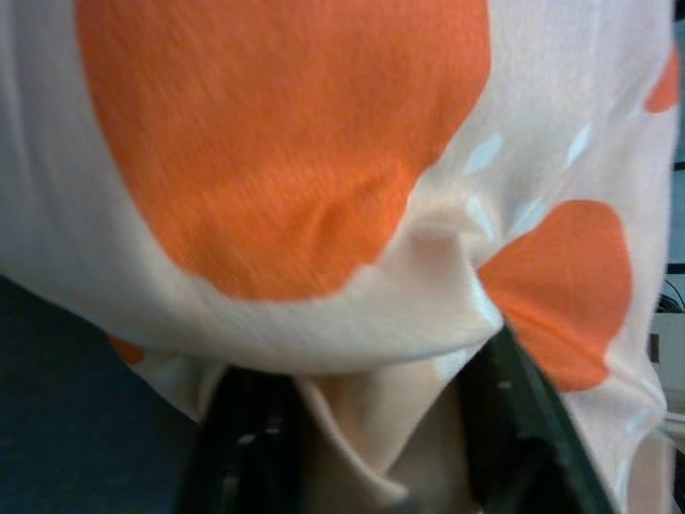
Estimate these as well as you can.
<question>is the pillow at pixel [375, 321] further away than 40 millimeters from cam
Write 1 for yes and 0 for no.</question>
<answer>1</answer>
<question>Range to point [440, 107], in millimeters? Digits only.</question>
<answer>70</answer>
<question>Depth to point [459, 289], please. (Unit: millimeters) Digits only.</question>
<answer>66</answer>
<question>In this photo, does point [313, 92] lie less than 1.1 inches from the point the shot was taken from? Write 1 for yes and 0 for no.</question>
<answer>0</answer>
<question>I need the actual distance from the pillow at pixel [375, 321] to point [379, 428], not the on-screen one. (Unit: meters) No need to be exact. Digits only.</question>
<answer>0.02</answer>
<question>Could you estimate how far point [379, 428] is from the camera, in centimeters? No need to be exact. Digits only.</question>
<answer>7</answer>
